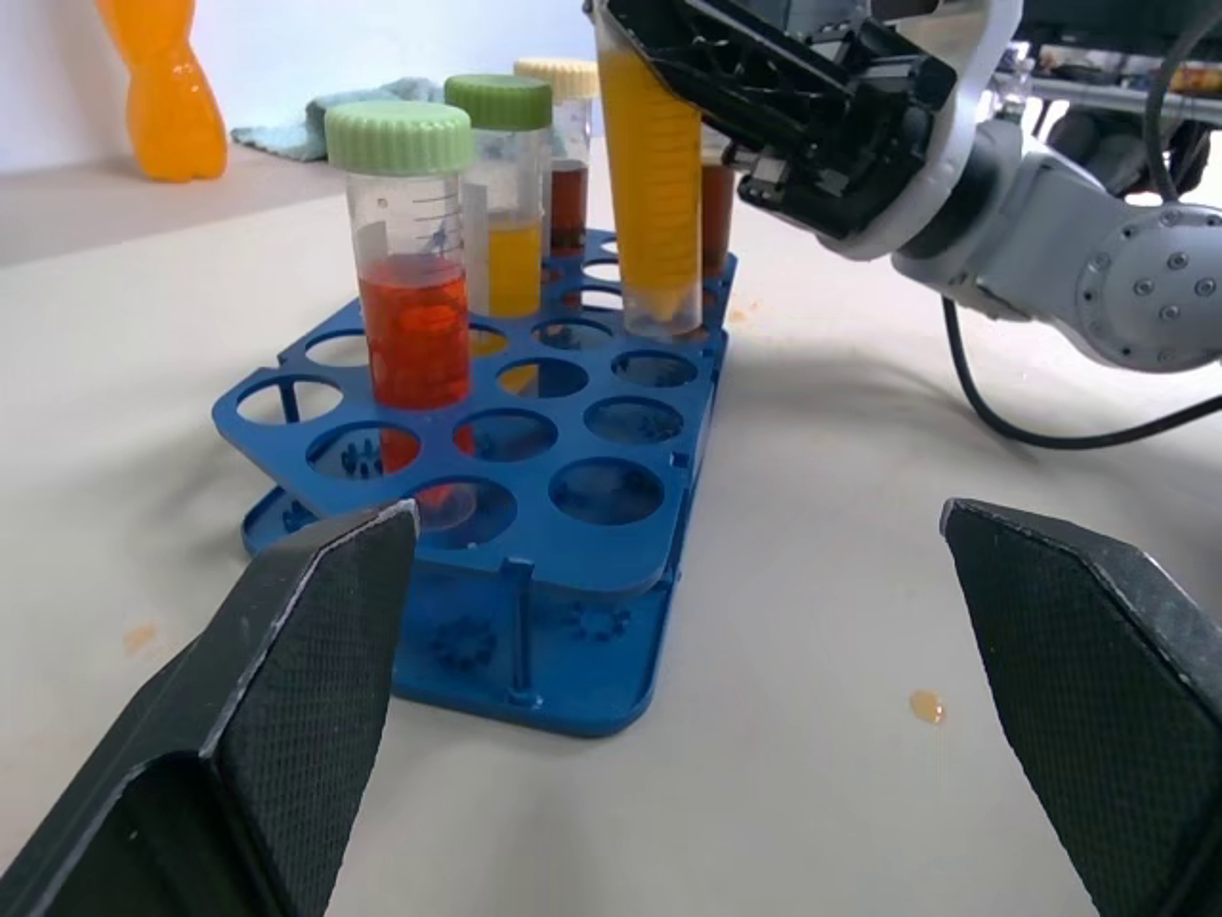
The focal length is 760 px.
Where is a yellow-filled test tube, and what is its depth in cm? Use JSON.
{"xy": [652, 125], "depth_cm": 22.1}
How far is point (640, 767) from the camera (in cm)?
17.0
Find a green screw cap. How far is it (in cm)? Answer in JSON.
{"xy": [375, 138], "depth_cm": 16.9}
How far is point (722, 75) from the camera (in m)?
0.209
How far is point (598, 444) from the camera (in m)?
0.201
